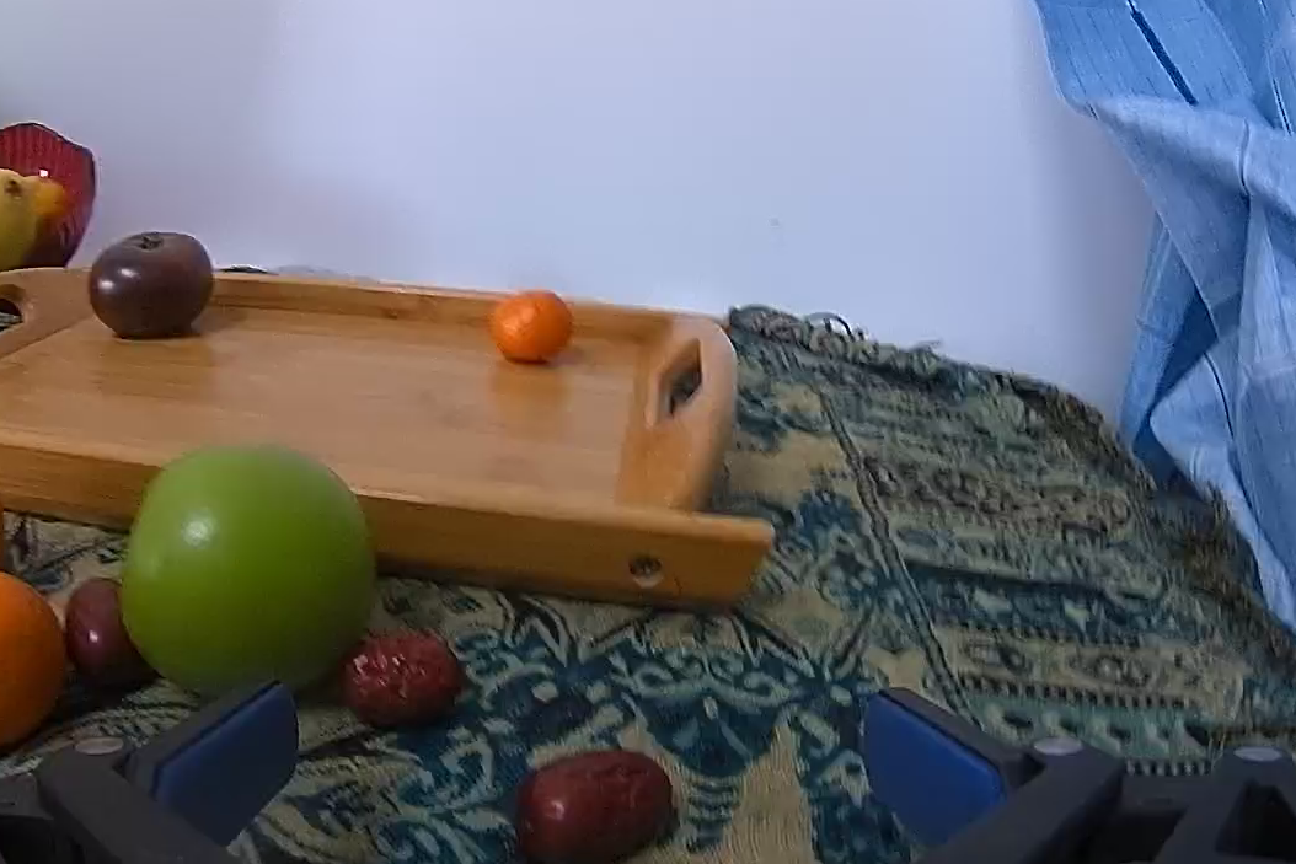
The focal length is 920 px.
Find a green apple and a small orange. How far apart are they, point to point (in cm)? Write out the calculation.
Green apple: at (245, 568), depth: about 17.5 cm
Small orange: at (531, 325), depth: about 40.1 cm
Difference across the image: about 9.5 cm
Depth difference = 40.1 - 17.5 = 22.6 cm
Total distance = sqrt(difference across the image^2 + depth difference^2) = sqrt(9.5^2 + 22.6^2) = 24.5 cm
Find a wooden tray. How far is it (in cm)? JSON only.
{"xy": [371, 420], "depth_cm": 33.3}
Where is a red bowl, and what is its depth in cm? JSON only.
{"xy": [70, 171], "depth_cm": 53.7}
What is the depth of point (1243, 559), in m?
0.355
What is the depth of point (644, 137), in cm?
63.1
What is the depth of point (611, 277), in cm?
67.2
